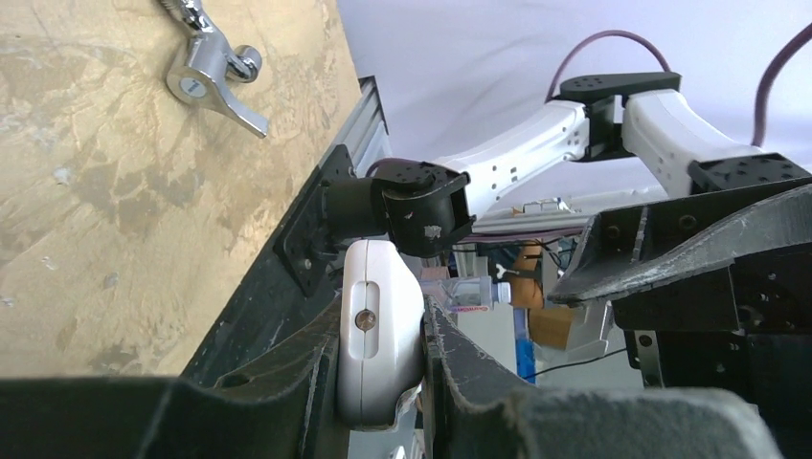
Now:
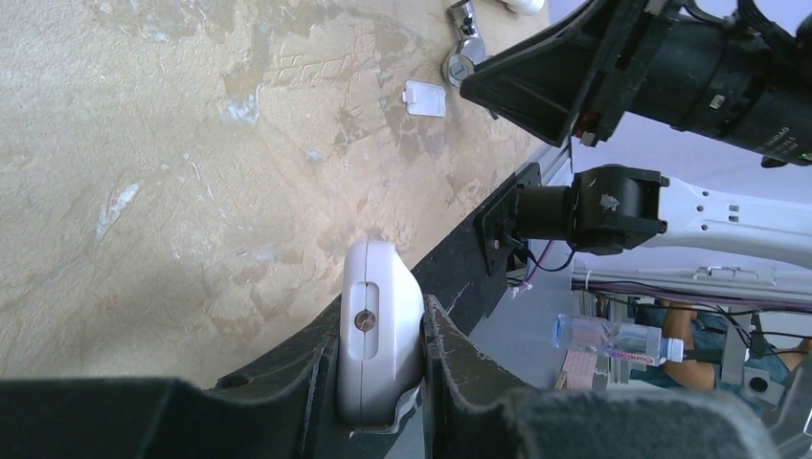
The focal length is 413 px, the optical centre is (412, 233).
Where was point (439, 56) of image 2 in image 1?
[159, 68]
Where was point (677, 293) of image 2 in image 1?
[501, 235]
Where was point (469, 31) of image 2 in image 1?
[198, 24]
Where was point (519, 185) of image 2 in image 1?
[324, 183]
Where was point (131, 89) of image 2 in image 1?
out of view
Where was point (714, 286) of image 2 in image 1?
[528, 222]
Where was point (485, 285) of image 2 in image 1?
[306, 308]
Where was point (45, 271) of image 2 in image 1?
out of view
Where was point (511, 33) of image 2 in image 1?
[275, 1]
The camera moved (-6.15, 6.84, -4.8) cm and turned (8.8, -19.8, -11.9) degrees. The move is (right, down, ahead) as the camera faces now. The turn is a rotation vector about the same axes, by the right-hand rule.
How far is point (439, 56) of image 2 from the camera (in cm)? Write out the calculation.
In image 1: (159, 68)
Lens distortion: small
Without the rotation = (159, 68) rotated by (-8.8, 19.8, 11.9) degrees = (359, 126)
Parallax in x = 359 − 439 = -80 px
Pixels from centre = 359 − 412 = -53 px
Depth = (focal length × move right − pixels from centre × move ahead) / parallax = (413 × (-6.15) − (-53) × (-4.8)) / (-80) = (-2539.95 − 254.4) / (-80) = -2794.35 / (-80) = 34.9 cm
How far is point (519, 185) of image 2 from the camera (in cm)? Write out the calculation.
In image 1: (324, 183)
Lens distortion: small
Without the rotation = (324, 183) rotated by (-8.8, 19.8, 11.9) degrees = (473, 245)
Parallax in y = 245 − 185 = 60 px
Pixels from centre = 245 − 233 = 12 px
Depth = (focal length × move down − pixels from centre × move ahead) / parallax = (413 × 6.84 − 12 × (-4.8)) / 60 = (2824.92 − (-57.6)) / 60 = 2882.52 / 60 = 48.0 cm
